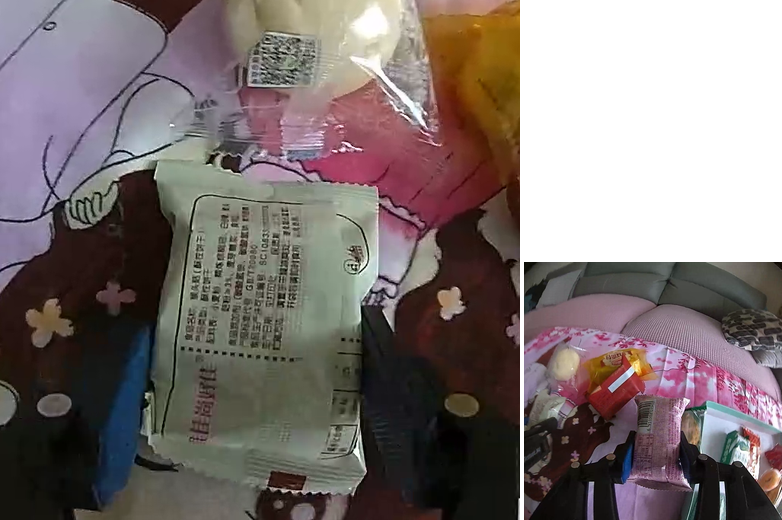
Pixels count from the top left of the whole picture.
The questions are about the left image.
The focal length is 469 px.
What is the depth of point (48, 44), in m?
0.142
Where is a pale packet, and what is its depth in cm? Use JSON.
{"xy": [267, 330], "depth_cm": 10.7}
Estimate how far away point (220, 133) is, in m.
0.141
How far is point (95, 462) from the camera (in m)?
0.067
